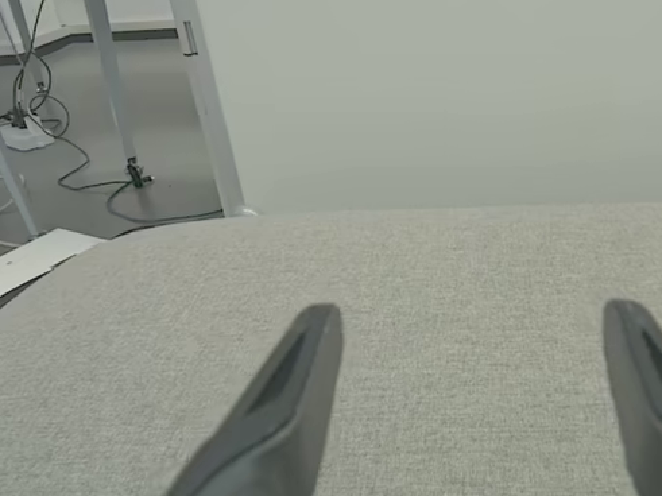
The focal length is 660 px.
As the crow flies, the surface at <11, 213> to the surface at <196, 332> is one hundred twenty-eight centimetres.
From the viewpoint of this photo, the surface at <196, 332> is thirty-five centimetres away.
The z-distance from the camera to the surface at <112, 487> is twenty-seven centimetres.
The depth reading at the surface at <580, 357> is twenty-eight centimetres.
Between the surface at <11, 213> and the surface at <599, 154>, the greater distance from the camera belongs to the surface at <11, 213>.
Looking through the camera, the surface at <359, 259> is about thirty-nine centimetres away.
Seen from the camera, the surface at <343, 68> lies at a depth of fifty-eight centimetres.
